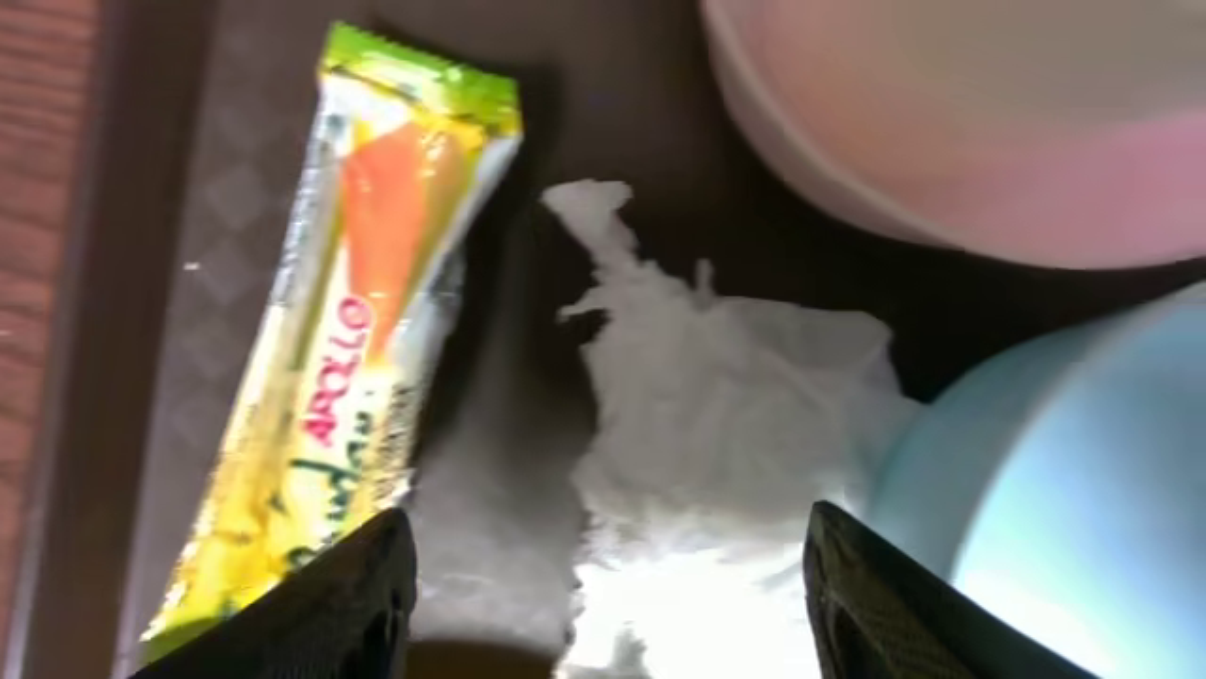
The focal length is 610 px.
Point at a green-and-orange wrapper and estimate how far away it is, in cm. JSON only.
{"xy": [349, 323], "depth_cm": 12.6}
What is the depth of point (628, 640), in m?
0.136
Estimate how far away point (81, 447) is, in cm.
14.3
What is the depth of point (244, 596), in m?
0.122
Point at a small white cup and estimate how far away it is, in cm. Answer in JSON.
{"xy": [961, 114], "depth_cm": 13.5}
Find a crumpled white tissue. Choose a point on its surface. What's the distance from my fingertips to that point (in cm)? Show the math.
Where the fingertips would meet: at (596, 561), depth ~ 9.5 cm
Crumpled white tissue: at (726, 434), depth ~ 13.6 cm
Forward = object depth - fingertip depth = 13.6 - 9.5 = 4.1 cm
Right of the fingertips ~ 2.9 cm
Down from the fingertips ~ -1.3 cm
Distance = sqrt(forward**2 + right**2 + down**2) = sqrt(4.1**2 + 2.9**2 + (-1.3)**2) = 5.2 cm
